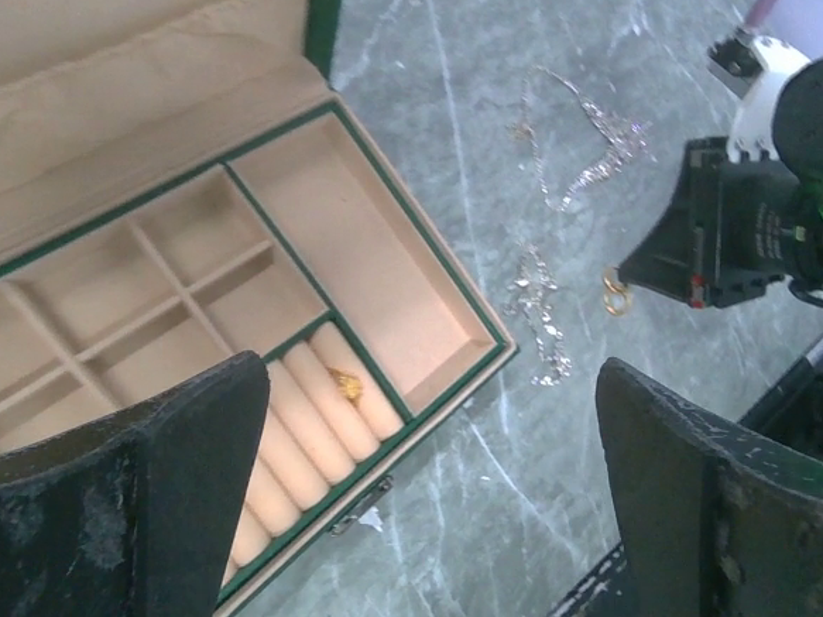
| forward distance from the jaw tips along the gripper's axis to the box seen at (137, 215) | 10.7 cm |
| the box seen at (137, 215) L/R of the jaws | Left |
| the lid seen at (71, 69) side relative to gripper (left/right) | Left |
| the lid seen at (71, 69) along-axis distance ahead of gripper | 11.6 cm |
